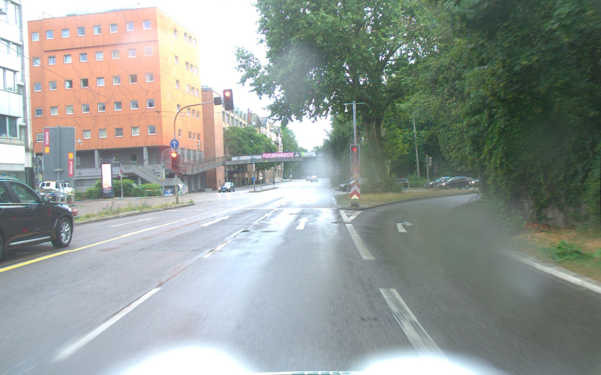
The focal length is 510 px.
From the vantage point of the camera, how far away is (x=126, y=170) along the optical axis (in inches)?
3047

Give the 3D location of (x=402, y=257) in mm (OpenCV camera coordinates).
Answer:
(1989, 1421, 10326)

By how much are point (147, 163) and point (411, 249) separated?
242 feet

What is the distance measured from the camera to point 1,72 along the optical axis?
132ft

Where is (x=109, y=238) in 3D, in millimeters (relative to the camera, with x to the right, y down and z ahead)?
(-5315, 1414, 13712)

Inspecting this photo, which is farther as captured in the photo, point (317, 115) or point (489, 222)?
point (317, 115)

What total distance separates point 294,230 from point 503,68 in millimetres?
7490

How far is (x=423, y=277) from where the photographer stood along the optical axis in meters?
8.15

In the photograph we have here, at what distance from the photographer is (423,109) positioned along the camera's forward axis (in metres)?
21.0

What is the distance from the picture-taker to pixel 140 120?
262ft

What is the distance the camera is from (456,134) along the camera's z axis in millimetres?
20996

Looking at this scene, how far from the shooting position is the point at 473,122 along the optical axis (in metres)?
17.2

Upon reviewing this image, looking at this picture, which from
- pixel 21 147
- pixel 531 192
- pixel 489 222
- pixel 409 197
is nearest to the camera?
pixel 489 222

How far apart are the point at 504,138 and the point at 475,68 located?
4.78 m

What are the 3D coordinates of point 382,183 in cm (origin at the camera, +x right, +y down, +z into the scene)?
(681, -4, 4457)

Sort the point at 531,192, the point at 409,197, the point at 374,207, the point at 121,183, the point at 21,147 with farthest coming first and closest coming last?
the point at 121,183
the point at 21,147
the point at 409,197
the point at 374,207
the point at 531,192

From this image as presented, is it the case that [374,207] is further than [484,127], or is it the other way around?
[374,207]

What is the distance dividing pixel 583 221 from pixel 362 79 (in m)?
31.9

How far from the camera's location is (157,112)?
7929cm

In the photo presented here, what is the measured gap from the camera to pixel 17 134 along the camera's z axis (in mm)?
40331

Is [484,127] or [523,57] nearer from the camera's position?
[523,57]

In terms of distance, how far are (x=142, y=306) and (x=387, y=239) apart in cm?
856

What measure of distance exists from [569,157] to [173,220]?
1426 cm
